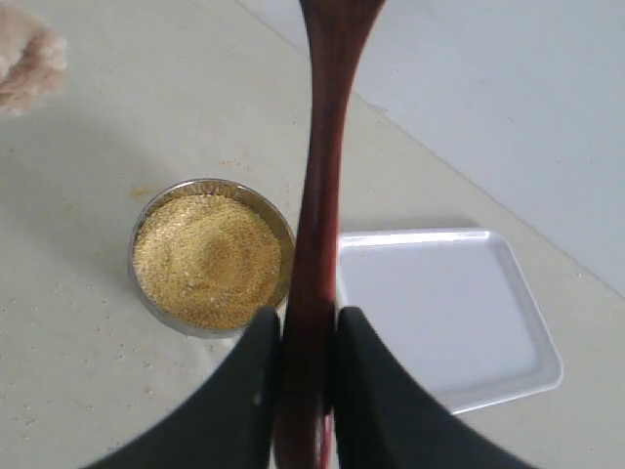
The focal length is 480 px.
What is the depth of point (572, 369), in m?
0.564
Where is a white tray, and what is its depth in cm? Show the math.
Position in the image: (445, 297)
Edges: (423, 230), (469, 409)
Size in the image = sqrt((469 - 423)^2 + (409 - 230)^2) = 185 px
Physical size ≈ 19.7 cm
Distance = focal length * physical size / size in the image = 480 * 19.7 / 185 = 51.1 cm
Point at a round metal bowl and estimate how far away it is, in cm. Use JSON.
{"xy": [230, 190], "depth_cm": 43.6}
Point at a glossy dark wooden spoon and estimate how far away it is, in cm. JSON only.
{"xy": [339, 24], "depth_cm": 11.6}
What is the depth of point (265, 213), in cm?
44.3
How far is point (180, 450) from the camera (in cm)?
6.2
